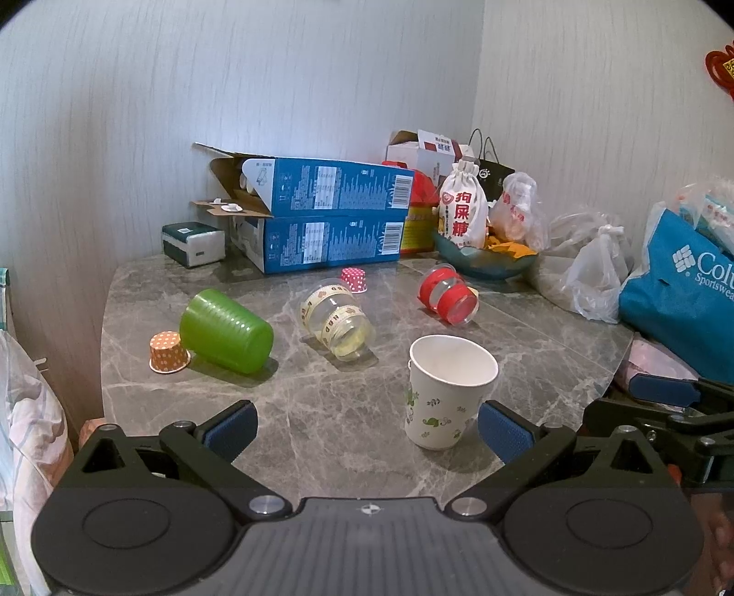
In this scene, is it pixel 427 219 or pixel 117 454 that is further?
pixel 427 219

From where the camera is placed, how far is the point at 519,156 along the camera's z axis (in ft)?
3.167

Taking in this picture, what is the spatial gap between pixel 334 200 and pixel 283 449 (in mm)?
461

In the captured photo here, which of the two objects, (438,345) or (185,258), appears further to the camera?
(185,258)

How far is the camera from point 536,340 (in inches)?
18.84

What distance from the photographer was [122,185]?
0.530m

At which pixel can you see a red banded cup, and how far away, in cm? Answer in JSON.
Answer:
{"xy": [448, 296], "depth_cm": 46.7}

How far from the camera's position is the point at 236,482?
2.57 inches

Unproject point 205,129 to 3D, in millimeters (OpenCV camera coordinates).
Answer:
(-349, -426, 591)

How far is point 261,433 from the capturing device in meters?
0.268

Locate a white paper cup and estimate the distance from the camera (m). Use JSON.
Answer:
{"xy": [447, 394], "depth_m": 0.236}

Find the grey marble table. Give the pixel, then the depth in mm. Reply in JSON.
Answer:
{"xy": [321, 413], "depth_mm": 300}

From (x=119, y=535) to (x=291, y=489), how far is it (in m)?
0.200

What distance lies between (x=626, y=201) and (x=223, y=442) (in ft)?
3.541

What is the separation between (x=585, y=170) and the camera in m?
0.799

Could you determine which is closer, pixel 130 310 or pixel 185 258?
pixel 130 310

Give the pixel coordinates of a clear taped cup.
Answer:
(337, 319)

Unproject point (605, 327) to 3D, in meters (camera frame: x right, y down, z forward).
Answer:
(0.479, 0.002, 0.566)

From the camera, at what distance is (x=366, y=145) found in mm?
859

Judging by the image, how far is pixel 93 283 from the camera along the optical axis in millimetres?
569

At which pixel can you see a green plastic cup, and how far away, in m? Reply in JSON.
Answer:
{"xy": [225, 331], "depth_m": 0.307}

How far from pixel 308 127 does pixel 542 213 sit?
58.8cm
